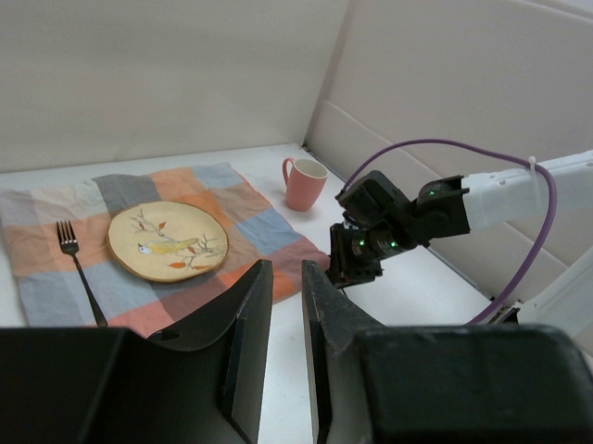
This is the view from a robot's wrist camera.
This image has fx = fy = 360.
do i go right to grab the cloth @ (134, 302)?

nope

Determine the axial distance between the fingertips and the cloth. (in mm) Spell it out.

one hundred sixty-one millimetres

